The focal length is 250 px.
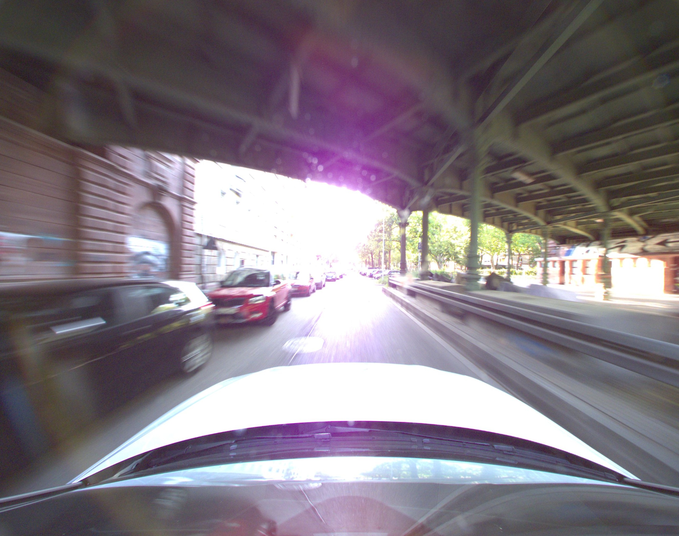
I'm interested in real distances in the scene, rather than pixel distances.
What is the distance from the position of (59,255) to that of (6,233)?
3.41 feet

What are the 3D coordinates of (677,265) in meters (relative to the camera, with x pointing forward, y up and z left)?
(16.75, 0.08, -21.94)

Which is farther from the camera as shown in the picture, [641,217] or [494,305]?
[641,217]

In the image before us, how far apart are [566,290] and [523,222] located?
21.1m

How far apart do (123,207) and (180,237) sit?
9.55 ft

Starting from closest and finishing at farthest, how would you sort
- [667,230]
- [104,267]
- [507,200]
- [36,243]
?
[36,243], [104,267], [507,200], [667,230]

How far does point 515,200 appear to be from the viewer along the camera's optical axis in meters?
15.2

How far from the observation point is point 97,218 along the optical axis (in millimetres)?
7137

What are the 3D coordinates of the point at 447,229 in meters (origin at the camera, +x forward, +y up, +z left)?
(31.33, 4.54, -12.78)

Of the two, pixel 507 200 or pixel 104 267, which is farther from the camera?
pixel 507 200

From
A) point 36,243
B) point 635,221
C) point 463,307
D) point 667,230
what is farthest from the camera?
point 667,230

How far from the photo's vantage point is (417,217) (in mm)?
27763

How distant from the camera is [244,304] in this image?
614 centimetres

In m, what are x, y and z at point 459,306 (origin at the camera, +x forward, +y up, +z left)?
(5.46, -0.86, -2.48)

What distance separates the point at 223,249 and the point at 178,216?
4300 mm

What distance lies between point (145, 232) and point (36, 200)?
3.74 m

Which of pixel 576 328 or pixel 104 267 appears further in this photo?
pixel 104 267

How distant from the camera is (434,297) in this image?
23.3 feet

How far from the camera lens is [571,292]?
6405 millimetres

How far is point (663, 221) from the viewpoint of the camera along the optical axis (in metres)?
20.1

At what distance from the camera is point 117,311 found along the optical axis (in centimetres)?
317

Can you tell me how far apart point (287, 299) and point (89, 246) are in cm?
563

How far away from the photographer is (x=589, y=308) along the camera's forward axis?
2.98 metres
